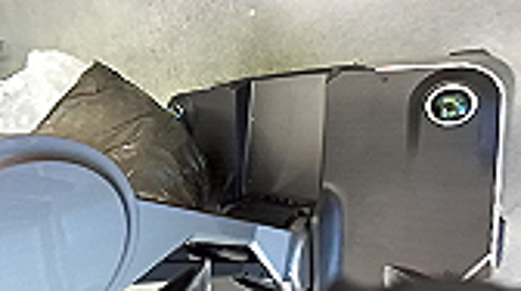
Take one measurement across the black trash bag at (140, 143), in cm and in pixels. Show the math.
Real size ≈ 26.8 cm
Endpoints: (65, 95), (209, 187)
Size in pixels = √((209 − 65)² + (187 − 95)²) = 171 px
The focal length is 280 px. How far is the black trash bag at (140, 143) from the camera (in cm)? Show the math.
Distance from the camera = focal length × real size ÷ size in pixels = 280 × 26.8 ÷ 171 = 43.9 cm
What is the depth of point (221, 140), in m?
0.603
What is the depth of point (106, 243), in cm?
19.2
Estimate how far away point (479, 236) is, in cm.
35.7
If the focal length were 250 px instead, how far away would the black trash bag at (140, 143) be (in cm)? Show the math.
Distance from the camera = focal length × real size ÷ size in pixels = 250 × 26.8 ÷ 171 = 39.2 cm
